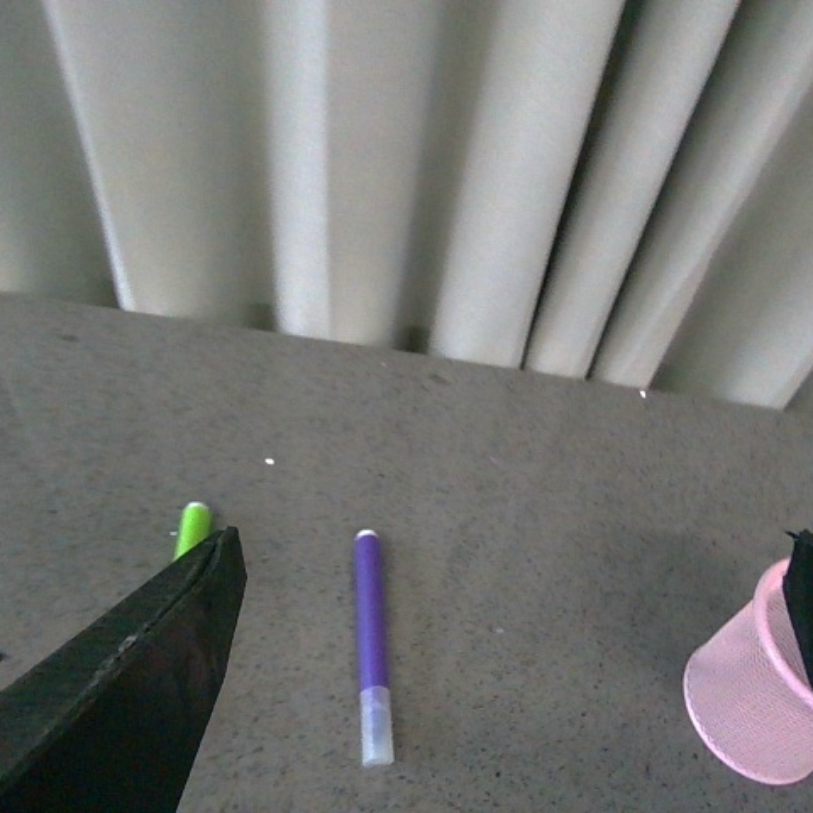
To get the pink cup more centred, should the arm rotate the camera a bit left?
Answer:
no
Which gripper side, left or right, should face away from the pink cup for a sideways push, as the camera sees it?
Answer:
left
